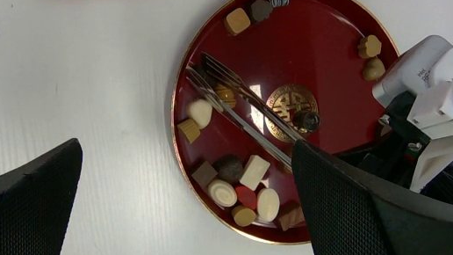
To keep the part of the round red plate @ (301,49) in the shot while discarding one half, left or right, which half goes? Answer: Left.
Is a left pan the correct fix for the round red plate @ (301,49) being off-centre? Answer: No.
